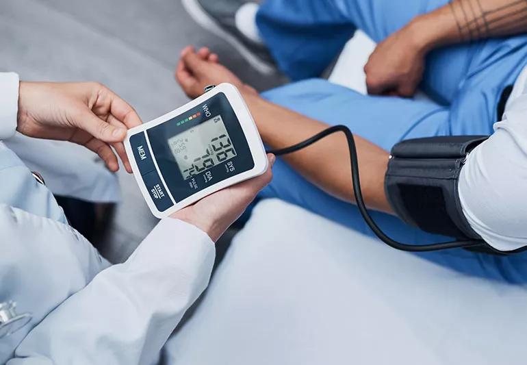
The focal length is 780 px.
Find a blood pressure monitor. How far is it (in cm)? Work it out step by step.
Location: (196, 150)
Edge pixels: (138, 182), (253, 120)
Size in the image = sqrt((253 - 138)^2 + (182 - 120)^2) = 131 px
Real size ≈ 13.9 cm
Depth = focal length * real size / size in the image = 780 * 13.9 / 131 = 82.8 cm
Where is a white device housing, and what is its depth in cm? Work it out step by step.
Location: (219, 185)
Edge pixels: (138, 185), (253, 120)
Size in the image = sqrt((253 - 138)^2 + (185 - 120)^2) = 132 px
Real size ≈ 13.6 cm
Depth = focal length * real size / size in the image = 780 * 13.6 / 132 = 80.4 cm
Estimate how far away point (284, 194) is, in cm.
106.2
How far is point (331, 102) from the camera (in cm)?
104.9
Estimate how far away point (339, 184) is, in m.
0.95
